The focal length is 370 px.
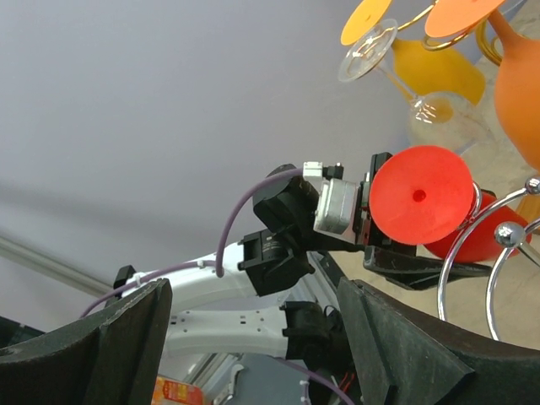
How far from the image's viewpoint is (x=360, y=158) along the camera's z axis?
812 mm

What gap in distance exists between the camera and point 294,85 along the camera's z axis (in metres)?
0.723

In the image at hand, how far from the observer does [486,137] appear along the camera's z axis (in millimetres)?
378

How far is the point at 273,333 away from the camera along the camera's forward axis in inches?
21.47

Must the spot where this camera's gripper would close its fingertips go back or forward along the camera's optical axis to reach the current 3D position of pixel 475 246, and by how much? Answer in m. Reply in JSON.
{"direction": "forward", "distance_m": 0.156}

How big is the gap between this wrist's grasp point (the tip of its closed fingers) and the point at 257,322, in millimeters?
439

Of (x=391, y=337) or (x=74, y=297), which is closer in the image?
(x=391, y=337)

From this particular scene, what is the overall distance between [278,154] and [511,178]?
41.1 centimetres

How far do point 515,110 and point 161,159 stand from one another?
58.6 centimetres

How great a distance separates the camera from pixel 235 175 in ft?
2.500

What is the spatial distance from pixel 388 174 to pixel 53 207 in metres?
0.656

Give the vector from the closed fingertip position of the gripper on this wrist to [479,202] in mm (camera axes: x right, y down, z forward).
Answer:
(167, -37, 137)

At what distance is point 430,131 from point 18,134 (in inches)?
26.21

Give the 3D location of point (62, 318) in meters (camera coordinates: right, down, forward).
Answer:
(-0.531, 0.297, 0.914)

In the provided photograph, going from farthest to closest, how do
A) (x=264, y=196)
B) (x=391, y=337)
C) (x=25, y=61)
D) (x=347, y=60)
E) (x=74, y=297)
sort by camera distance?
(x=74, y=297)
(x=25, y=61)
(x=264, y=196)
(x=347, y=60)
(x=391, y=337)

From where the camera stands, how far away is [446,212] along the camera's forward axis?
26.5cm

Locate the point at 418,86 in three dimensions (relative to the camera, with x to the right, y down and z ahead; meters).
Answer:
(0.174, -0.136, 0.434)

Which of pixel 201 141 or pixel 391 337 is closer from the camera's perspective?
pixel 391 337

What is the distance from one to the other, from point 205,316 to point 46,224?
0.396m

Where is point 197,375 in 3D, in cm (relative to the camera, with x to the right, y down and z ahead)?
(-21.1, 49.9, 104.3)

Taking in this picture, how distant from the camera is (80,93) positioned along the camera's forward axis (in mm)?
635

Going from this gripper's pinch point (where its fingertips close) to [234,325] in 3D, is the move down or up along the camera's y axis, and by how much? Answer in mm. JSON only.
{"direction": "down", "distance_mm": 148}

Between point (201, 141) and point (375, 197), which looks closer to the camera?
point (375, 197)

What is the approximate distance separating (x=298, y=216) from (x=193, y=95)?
0.382 metres

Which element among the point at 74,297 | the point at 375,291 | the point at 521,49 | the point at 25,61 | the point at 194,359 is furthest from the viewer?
the point at 194,359

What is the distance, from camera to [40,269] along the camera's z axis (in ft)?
2.314

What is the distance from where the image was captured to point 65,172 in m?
0.679
